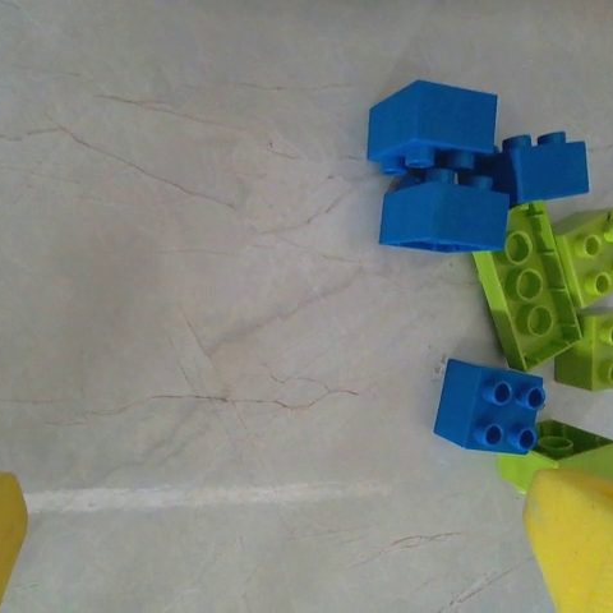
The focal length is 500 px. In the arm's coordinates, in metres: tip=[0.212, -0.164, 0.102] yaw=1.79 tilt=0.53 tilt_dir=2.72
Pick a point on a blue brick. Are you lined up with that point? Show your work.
Blue brick: pixel (437, 213)
Spot straight below the gripper: (190, 401)
Offset right in the image ≈ 0.073 m
Offset up in the image ≈ 0.063 m
Image right, in the arm's axes = (cos(yaw), sin(yaw)) = (cos(1.79), sin(1.79)) = (-0.217, 0.976)
Image up, in the arm's axes = (-sin(yaw), cos(yaw)) = (-0.976, -0.217)
Move = offset right × image right + offset up × image up = 0.073 × (-0.217, 0.976) + 0.063 × (-0.976, -0.217) = (-0.077, 0.058) m
New position = tip + move = (0.212, -0.164) + (-0.077, 0.058) = (0.135, -0.106) m
Distance to move = √((-0.077)² + 0.058²) = 0.096 m
Lined up (within 0.02 m)? 0.096 ≥ 0.02, so no
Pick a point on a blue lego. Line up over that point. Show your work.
Blue lego: pixel (488, 405)
Spot straight below the gripper: (190, 401)
Offset right in the image ≈ 0.106 m
Offset up in the image ≈ -0.005 m
Image right, in the arm's axes = (cos(yaw), sin(yaw)) = (cos(1.79), sin(1.79)) = (-0.217, 0.976)
Image up, in the arm's axes = (-sin(yaw), cos(yaw)) = (-0.976, -0.217)
Move = offset right × image right + offset up × image up = 0.106 × (-0.217, 0.976) + (-0.005) × (-0.976, -0.217) = (-0.018, 0.105) m
New position = tip + move = (0.212, -0.164) + (-0.018, 0.105) = (0.194, -0.059) m
Distance to move = √((-0.018)² + 0.105²) = 0.107 m
Lined up to begin with (within 0.02 m)? 0.107 ≥ 0.02, so no
